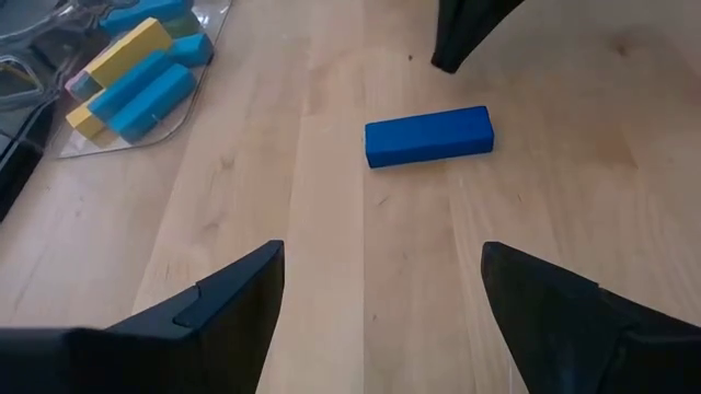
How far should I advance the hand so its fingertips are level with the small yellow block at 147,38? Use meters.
0.233 m
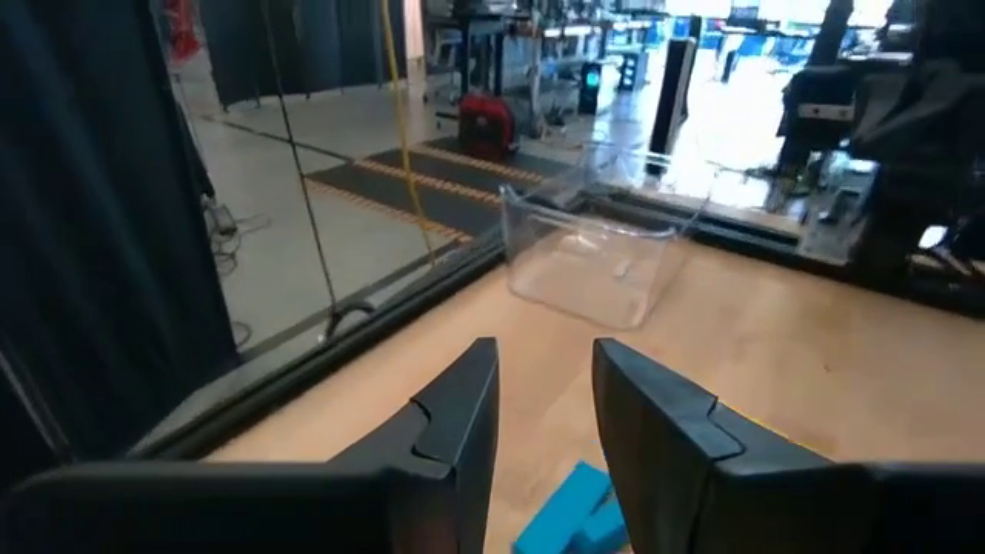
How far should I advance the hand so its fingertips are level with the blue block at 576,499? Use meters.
0.135 m
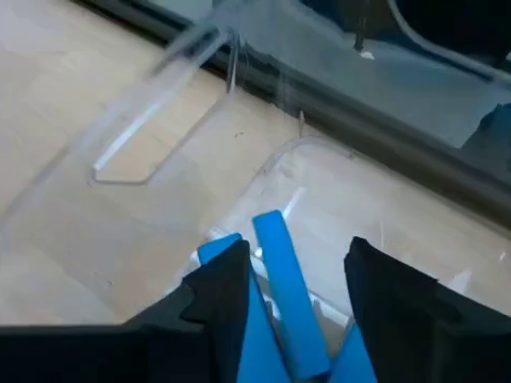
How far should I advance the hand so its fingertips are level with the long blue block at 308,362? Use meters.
0.016 m
